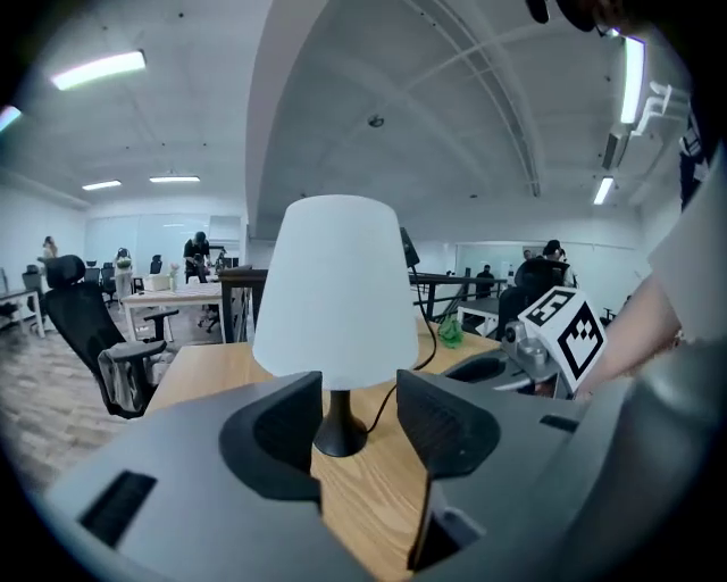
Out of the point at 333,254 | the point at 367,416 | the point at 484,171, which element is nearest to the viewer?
the point at 333,254

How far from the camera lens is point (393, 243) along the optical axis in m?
0.170

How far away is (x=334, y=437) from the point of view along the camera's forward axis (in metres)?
0.234

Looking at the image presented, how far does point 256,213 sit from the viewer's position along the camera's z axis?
10.786ft

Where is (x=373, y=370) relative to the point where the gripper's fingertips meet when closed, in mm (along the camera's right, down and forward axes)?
(0, 13, 24)

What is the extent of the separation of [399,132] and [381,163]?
107.4cm

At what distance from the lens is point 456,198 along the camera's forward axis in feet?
16.726

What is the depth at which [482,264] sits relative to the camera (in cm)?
512.7

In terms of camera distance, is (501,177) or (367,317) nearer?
(367,317)

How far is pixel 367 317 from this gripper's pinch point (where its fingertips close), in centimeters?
4.2

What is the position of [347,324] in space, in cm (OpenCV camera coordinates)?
(-1.3, 2.7, 13.3)

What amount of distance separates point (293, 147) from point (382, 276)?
432.5cm

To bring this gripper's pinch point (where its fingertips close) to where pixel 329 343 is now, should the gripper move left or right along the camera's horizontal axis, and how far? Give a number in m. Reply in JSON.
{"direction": "left", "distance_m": 0.034}

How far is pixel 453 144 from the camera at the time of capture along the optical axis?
2.661 m

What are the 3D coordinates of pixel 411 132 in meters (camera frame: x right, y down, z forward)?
(0.909, -2.952, 2.518)

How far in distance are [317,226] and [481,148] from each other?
4.488m

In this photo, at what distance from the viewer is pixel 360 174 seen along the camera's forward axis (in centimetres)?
412.0

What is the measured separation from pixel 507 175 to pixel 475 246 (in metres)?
2.560

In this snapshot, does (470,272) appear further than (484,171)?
Yes

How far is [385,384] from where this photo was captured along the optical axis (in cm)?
43.4

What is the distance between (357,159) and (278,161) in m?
1.880

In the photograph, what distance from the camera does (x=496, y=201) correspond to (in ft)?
14.093

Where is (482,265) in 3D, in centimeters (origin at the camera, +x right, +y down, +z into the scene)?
(400.2, -80.9, 512.8)

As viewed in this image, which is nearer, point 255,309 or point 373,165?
point 255,309

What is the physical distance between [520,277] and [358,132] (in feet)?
11.755

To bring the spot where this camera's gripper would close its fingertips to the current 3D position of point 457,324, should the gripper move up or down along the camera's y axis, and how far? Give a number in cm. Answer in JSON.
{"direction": "down", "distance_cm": 10.5}

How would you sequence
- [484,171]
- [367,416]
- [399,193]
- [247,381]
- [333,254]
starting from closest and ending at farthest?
[333,254]
[367,416]
[247,381]
[484,171]
[399,193]
